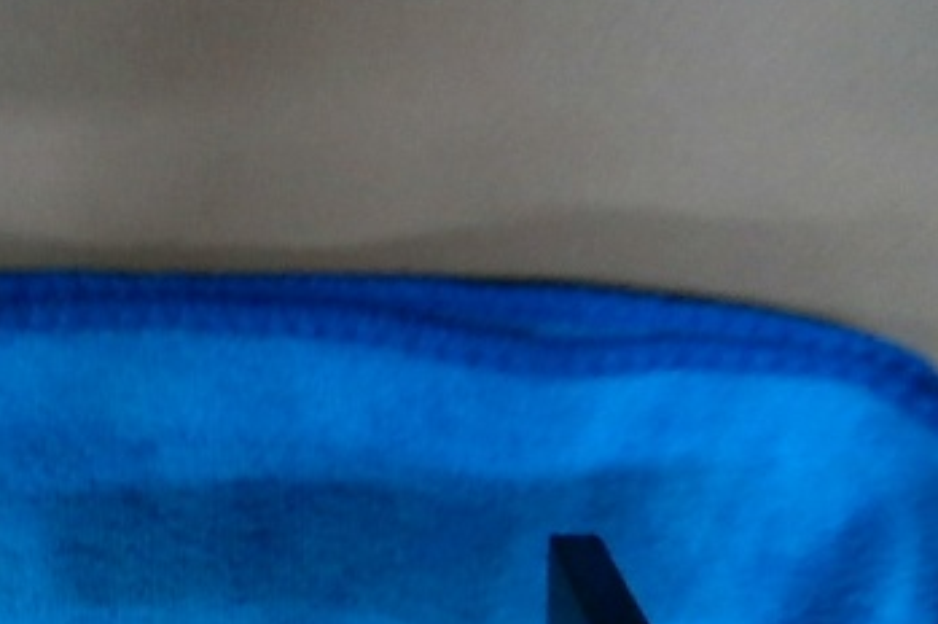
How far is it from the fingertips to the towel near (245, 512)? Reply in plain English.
Measured at the fingertips, my distance to the towel near (245, 512) is 0.9 centimetres.

